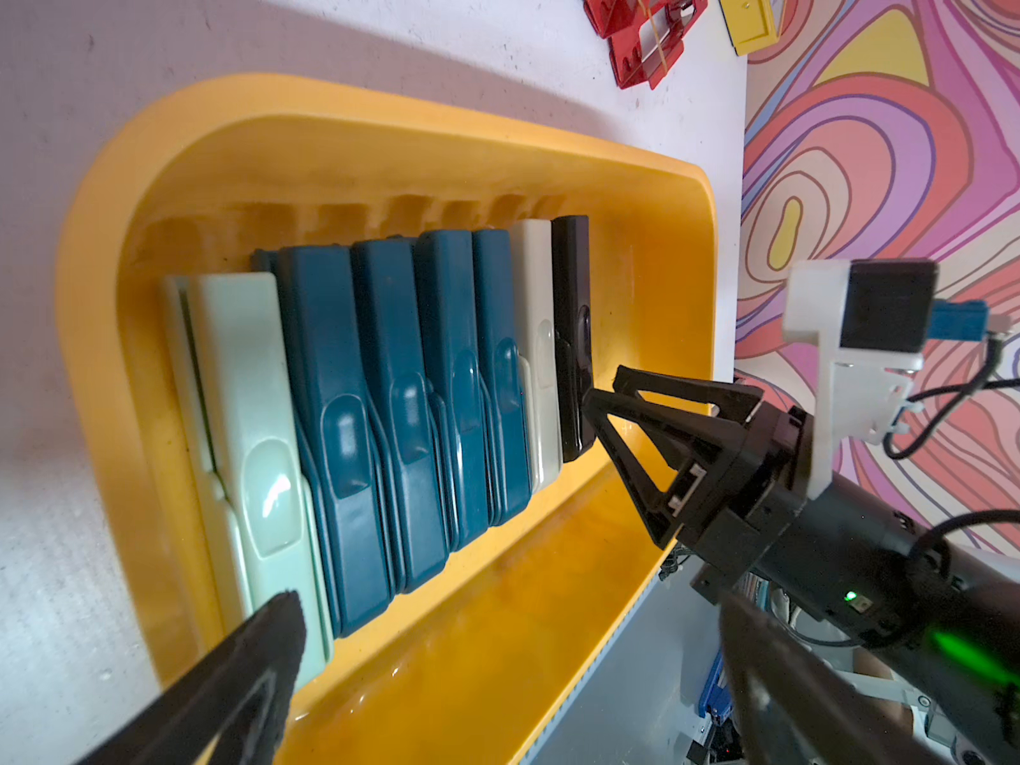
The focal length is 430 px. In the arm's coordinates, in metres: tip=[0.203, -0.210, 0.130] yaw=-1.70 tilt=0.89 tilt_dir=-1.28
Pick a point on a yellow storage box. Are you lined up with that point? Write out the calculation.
Yellow storage box: pixel (402, 699)
Spot straight below the gripper: (325, 506)
Error right in the image ≈ 0.037 m
Error up in the image ≈ -0.107 m
Image right, in the arm's axes = (cos(yaw), sin(yaw)) = (cos(-1.70), sin(-1.70)) = (-0.129, -0.992)
Image up, in the arm's axes = (-sin(yaw), cos(yaw)) = (0.992, -0.129)
Move = error right * image right + error up * image up = 0.037 * (-0.129, -0.992) + (-0.107) * (0.992, -0.129) = (-0.111, -0.023) m
Goal = tip + move = (0.203, -0.210) + (-0.111, -0.023) = (0.092, -0.233) m
Distance to move = sqrt((-0.111)^2 + (-0.023)^2) = 0.113 m
Lined up (within 0.02 m)? 0.113 >= 0.02, so no
